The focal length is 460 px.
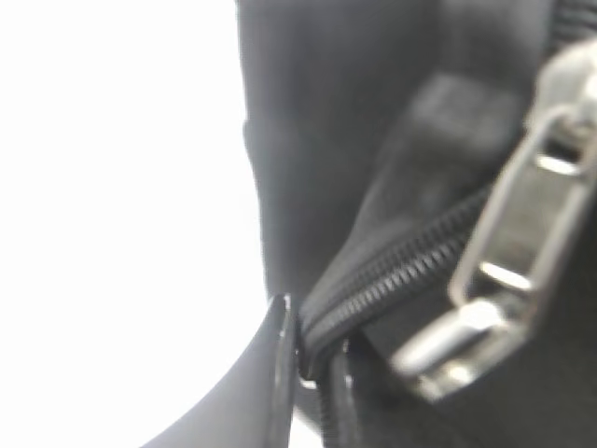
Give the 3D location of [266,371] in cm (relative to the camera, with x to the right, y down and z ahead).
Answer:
(-0.6, 2.9, 8.2)

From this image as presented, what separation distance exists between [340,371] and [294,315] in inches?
0.93

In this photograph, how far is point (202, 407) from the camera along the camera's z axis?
0.071 m

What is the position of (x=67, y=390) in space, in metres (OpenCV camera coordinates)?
(-0.122, 0.096, 0.244)

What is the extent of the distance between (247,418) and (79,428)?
0.677 feet

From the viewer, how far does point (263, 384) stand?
3.07 inches

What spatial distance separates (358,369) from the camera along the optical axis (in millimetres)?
83

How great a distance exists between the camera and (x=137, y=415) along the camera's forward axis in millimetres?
229

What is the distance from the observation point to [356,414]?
0.227 feet

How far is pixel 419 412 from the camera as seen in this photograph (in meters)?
0.071

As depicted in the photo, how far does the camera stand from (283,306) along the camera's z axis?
0.362ft

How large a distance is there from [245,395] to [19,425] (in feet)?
0.738

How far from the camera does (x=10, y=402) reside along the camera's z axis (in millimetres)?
245

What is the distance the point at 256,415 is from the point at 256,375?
1.2cm

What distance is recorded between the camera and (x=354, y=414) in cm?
6.9

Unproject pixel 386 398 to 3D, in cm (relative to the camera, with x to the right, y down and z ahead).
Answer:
(1.4, 3.0, 7.4)
